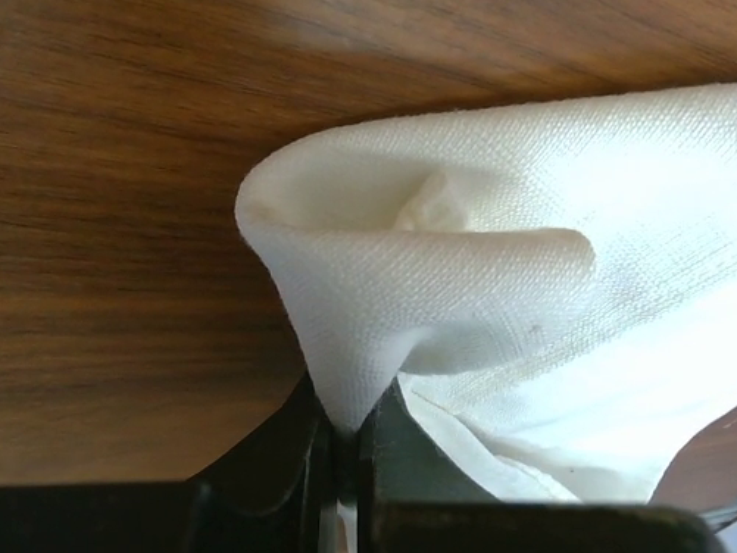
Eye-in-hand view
So how far away from us is the point at x=525, y=168 in this picture? Give it in meters.
Answer: 0.111 m, roughly.
Depth-wise, how much farther is the point at x=736, y=163 than the point at x=381, y=147? Give it in meters.
Answer: Something like 0.025 m.
Find which of the point at x=97, y=287 and the point at x=369, y=22 lies farther from the camera.
Answer: I think the point at x=97, y=287.
Does the point at x=252, y=88 sit beyond the 0.037 m mark from the camera?
Answer: Yep.
